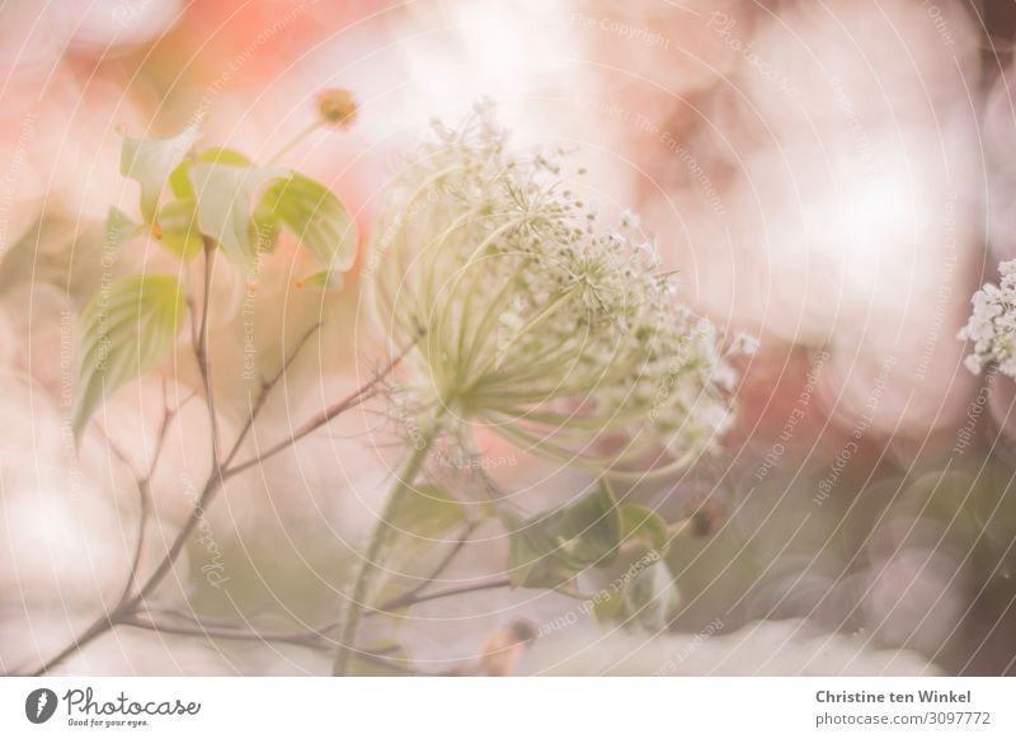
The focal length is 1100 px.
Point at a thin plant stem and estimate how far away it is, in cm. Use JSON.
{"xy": [376, 549], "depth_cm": 24.5}
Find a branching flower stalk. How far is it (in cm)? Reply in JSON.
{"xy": [532, 325], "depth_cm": 24.2}
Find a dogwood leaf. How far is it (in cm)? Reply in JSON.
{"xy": [123, 337], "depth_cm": 24.4}
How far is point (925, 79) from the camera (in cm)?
25.4
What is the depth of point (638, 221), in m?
0.247
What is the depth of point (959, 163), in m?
0.254
